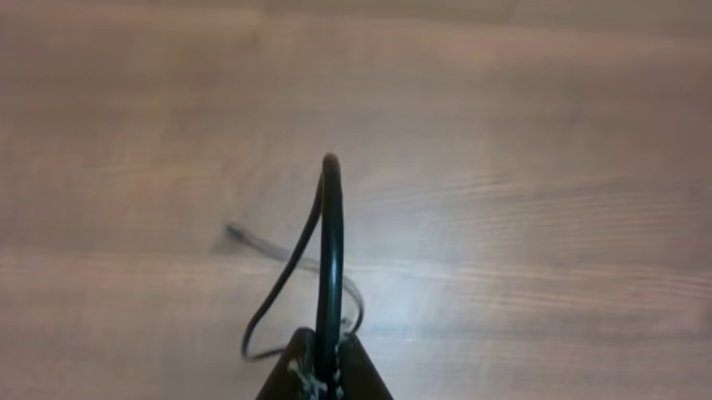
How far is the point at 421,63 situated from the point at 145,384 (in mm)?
539

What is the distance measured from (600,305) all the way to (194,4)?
2.240 feet

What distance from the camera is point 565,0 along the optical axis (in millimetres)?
629

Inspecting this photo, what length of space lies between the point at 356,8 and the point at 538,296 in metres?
0.471

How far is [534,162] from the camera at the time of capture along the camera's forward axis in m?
0.588

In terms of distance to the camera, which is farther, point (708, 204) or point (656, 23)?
point (656, 23)

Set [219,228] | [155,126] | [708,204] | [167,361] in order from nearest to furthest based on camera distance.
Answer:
[167,361] → [219,228] → [155,126] → [708,204]

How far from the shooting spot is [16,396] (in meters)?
0.430

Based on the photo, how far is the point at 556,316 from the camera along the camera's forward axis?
523 mm

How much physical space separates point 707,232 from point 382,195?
43.2cm

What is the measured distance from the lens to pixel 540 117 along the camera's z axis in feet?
2.007

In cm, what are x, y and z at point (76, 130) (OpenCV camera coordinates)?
(-36.2, -9.0, 53.3)

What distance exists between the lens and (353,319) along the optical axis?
0.495m

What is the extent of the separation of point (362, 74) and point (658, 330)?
49.4 cm

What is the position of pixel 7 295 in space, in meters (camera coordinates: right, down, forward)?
(-0.396, 0.109, 0.460)

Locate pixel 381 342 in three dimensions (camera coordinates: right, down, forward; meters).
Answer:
(0.028, 0.163, 0.490)

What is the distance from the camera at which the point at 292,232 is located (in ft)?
1.708

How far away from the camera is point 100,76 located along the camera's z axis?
0.560 m

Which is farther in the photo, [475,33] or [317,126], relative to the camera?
[475,33]

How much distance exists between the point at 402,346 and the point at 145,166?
1.259 feet

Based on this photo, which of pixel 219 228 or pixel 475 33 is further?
pixel 475 33

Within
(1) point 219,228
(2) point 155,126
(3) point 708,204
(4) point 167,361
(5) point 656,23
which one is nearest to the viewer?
(4) point 167,361

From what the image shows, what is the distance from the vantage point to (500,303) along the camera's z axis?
0.521 meters
